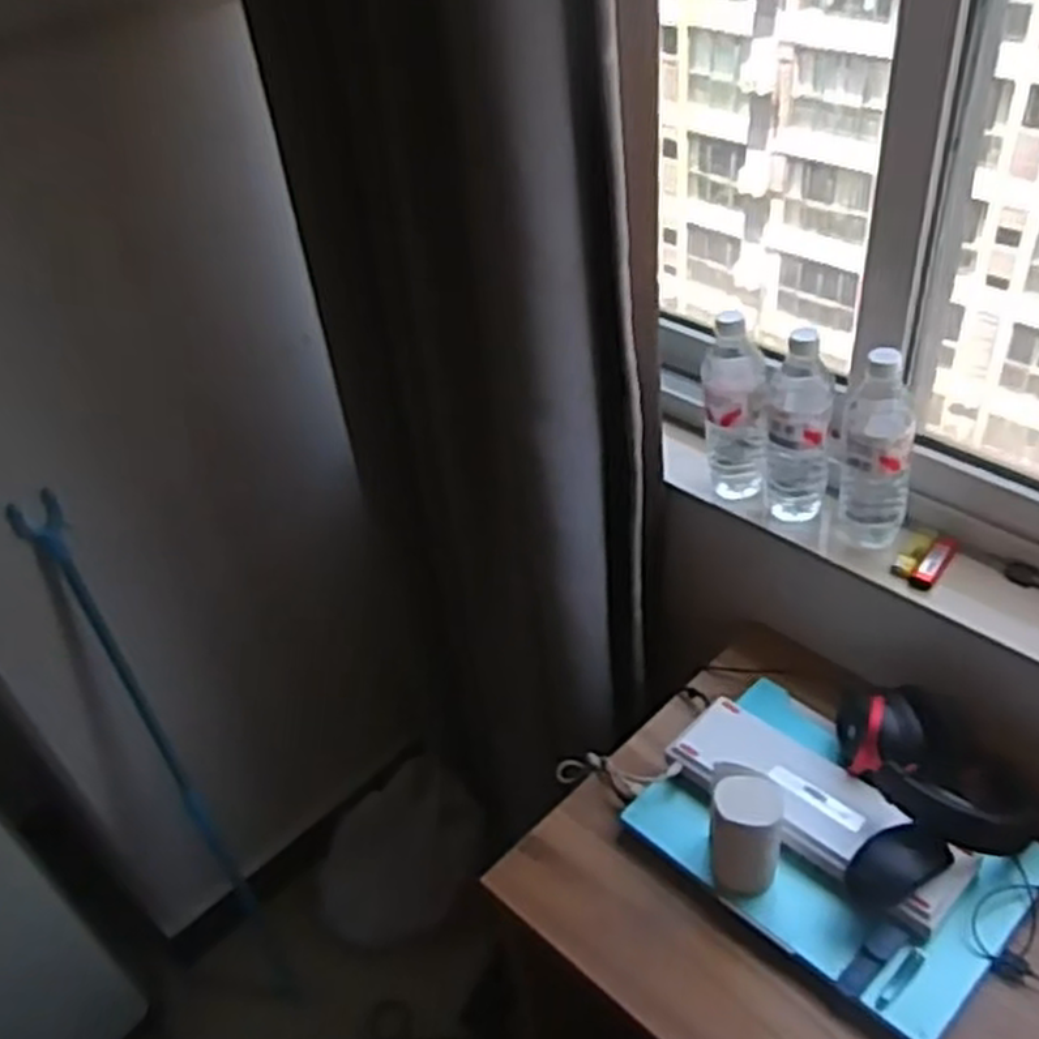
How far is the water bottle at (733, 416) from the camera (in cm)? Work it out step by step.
Edge pixels: (733, 309), (733, 502)
True size: about 22.3 cm
Size in the image = 502 - 309 = 193 px
Focal length: about 990 px
Depth = focal length * true size / size in the image = 990 * 22.3 / 193 = 114.4 cm
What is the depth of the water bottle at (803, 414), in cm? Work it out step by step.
Edge pixels: (806, 326), (790, 523)
True size: about 21.8 cm
Size in the image = sqrt((806 - 790)^2 + (523 - 326)^2) = 198 px
Depth = focal length * true size / size in the image = 990 * 21.8 / 198 = 109.0 cm
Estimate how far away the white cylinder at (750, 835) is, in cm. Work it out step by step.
Edge pixels: (747, 773), (740, 898)
True size: about 12.1 cm
Size in the image = sqrt((747 - 740)^2 + (898 - 773)^2) = 125 px
Depth = focal length * true size / size in the image = 990 * 12.1 / 125 = 95.8 cm
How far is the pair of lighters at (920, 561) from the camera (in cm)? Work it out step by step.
Edge pixels: (946, 535), (911, 587)
True size: about 6.8 cm
Size in the image = sqrt((946 - 911)^2 + (587 - 535)^2) = 63 px
Depth = focal length * true size / size in the image = 990 * 6.8 / 63 = 106.9 cm
